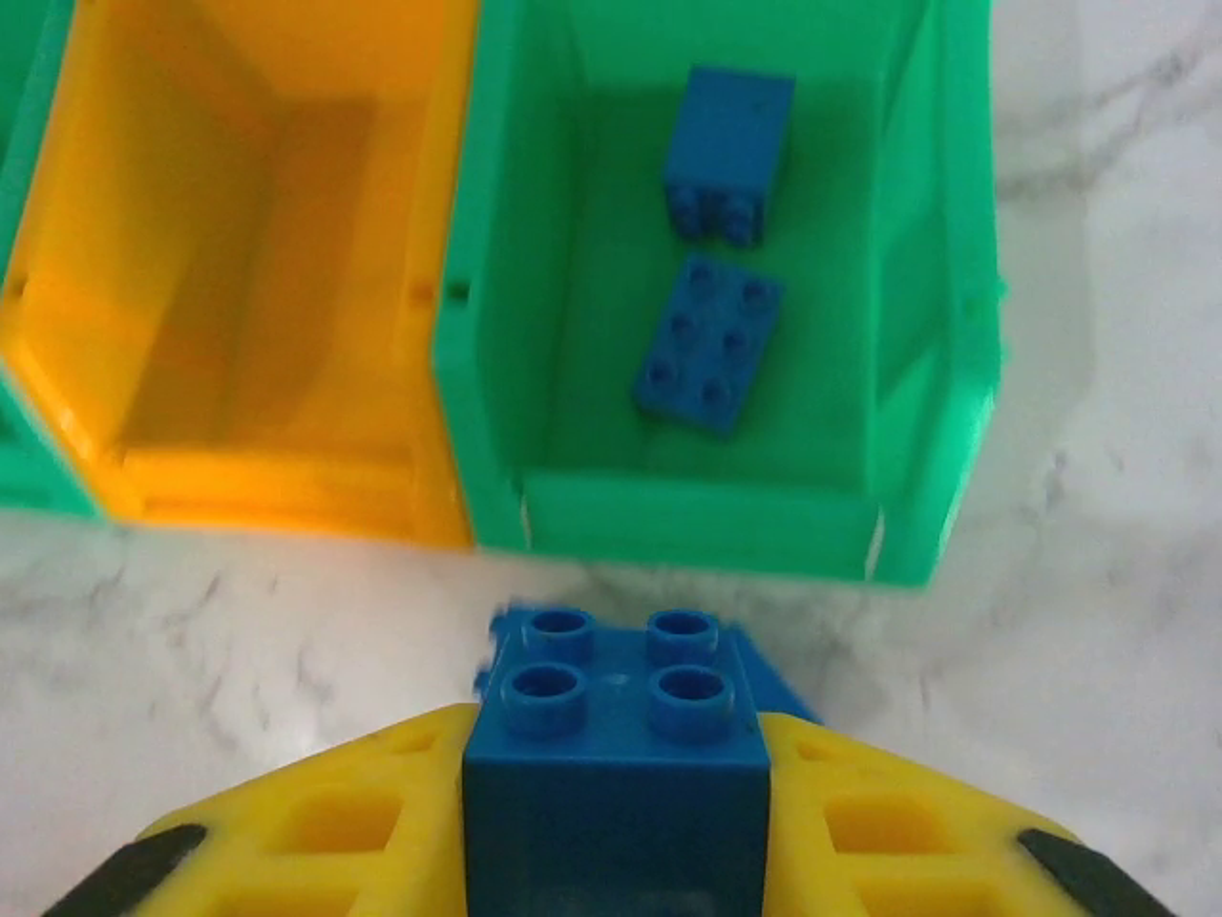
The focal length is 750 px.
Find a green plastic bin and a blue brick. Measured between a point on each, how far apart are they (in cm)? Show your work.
Green plastic bin: pixel (892, 453), depth ≈ 19.6 cm
Blue brick: pixel (617, 755), depth ≈ 7.4 cm
Gap across the image ≈ 7.9 cm
Depth gap = 19.6 - 7.4 = 12.2 cm
Straight-line distance = √(gap across the image² + depth gap²) = √(7.9² + 12.2²) = 14.5 cm
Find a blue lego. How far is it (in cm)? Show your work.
Position in the image: (728, 144)
Opposite edges: (671, 145), (778, 166)
Size in pixels = √((778 - 671)² + (166 - 145)²) = 109 px
Actual size ≈ 3.2 cm
Depth = focal length × actual size / size in pixels = 750 × 3.2 / 109 = 22.0 cm
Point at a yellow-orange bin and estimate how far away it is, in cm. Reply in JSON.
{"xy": [218, 314], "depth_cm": 25.9}
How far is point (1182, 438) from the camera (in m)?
0.21
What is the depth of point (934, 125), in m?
0.17
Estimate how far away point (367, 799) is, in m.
0.07
